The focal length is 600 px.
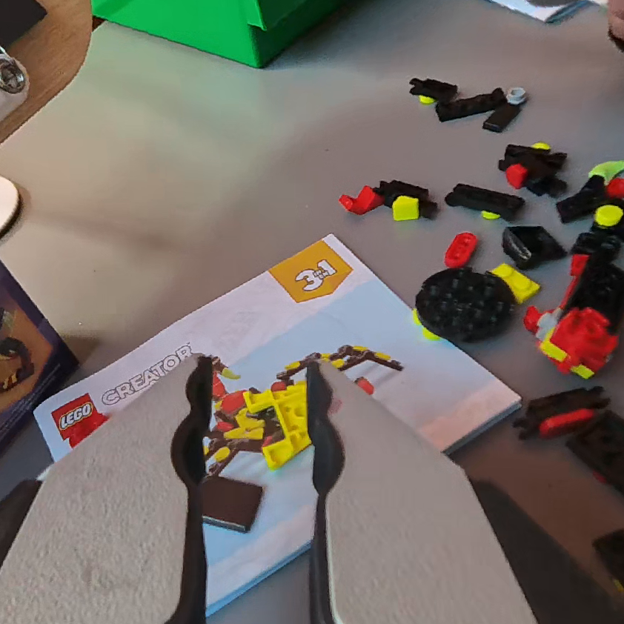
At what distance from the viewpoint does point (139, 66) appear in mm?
374

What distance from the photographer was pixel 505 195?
242mm

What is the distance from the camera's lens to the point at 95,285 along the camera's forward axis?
0.841 ft

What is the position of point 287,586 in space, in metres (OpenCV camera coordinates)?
(-0.007, 0.079, 0.159)

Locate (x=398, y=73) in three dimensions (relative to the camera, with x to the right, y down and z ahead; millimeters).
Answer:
(39, -110, 321)

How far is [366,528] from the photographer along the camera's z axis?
0.082 m

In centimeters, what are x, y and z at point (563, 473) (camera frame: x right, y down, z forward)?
(7.1, 4.8, 17.2)

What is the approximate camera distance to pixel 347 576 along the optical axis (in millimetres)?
73

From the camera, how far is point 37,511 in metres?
0.081

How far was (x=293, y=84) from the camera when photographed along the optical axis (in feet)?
1.088

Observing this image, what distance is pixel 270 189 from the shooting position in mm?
280

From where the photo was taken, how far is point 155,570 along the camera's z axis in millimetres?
72
